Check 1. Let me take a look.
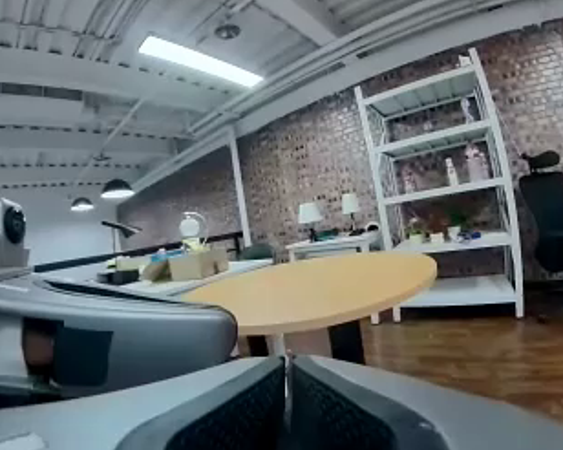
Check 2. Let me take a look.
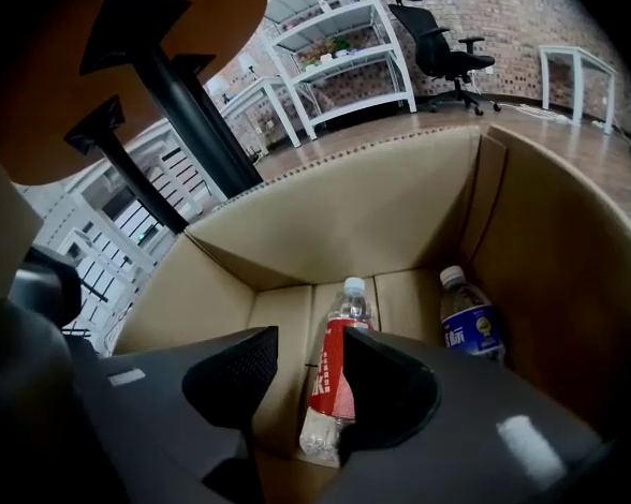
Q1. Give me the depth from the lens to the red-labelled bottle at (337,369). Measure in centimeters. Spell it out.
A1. Fifteen centimetres.

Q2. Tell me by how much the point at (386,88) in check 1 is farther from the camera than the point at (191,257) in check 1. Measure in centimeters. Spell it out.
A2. One hundred twenty-one centimetres.

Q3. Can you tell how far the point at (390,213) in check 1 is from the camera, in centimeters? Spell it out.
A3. Two hundred sixty-eight centimetres.

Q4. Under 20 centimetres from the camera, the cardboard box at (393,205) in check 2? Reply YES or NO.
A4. YES.

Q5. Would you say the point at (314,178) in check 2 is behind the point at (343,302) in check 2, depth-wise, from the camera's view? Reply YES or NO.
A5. NO.

